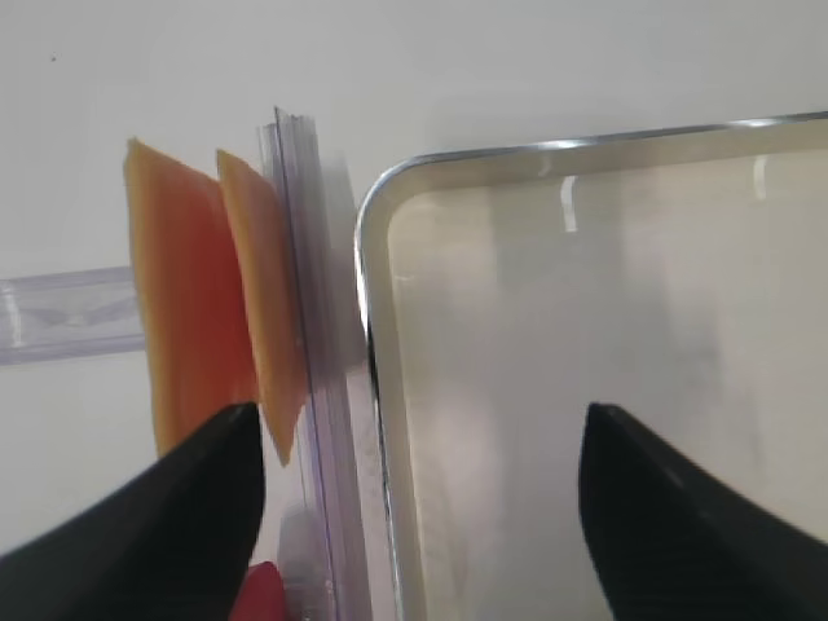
**The cheese at (196, 325), left of the hand or right of it?**
For the cheese at (196, 325), it's left.

**In gripper-forward terms, how far away is the cheese at (196, 325) from the tips (millimetres)?**
Around 61 mm forward.

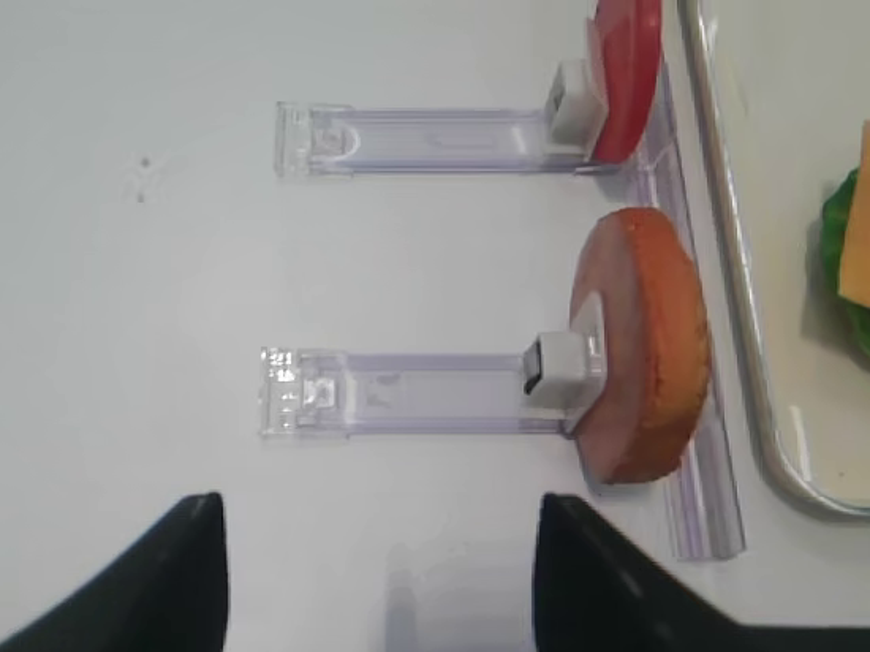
**The white clips at (562, 363), left of the hand or right of it?**
For the white clips at (562, 363), it's right.

**In gripper-forward terms, how far away is the white clips at (562, 363) from the tips (millimetres)?**
Around 151 mm forward.

